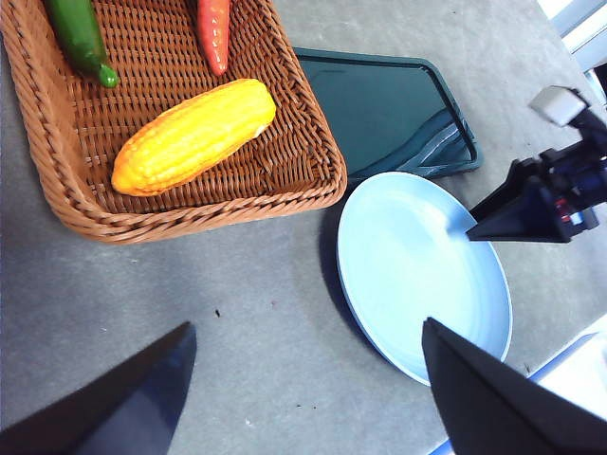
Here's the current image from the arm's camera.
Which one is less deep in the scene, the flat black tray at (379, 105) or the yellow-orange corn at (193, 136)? The yellow-orange corn
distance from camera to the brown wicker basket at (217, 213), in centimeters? Approximately 25.4 centimeters
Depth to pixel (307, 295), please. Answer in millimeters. Approximately 337 millimeters
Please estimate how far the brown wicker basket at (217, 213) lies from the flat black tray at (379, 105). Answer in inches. Approximately 11.7 inches
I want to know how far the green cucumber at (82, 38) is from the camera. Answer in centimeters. Approximately 28.7 centimeters
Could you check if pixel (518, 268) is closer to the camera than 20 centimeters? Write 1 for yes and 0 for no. 0
